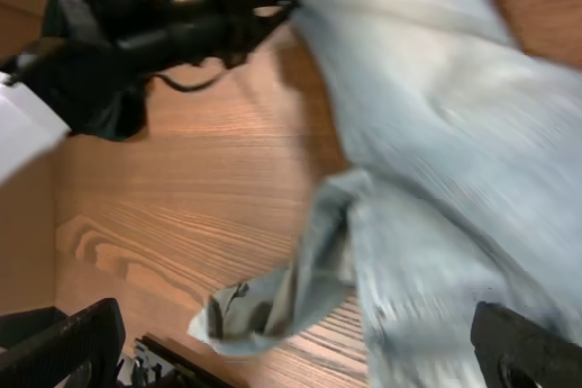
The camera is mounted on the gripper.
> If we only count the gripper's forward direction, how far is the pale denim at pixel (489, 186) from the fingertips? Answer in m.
Approx. 0.200 m.
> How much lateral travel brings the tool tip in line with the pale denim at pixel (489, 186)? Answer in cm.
14.9 cm to the right.
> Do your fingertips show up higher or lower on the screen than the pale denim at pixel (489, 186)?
Lower.
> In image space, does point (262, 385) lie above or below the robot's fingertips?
Below.
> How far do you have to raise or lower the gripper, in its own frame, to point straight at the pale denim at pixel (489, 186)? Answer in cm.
5.4 cm down.
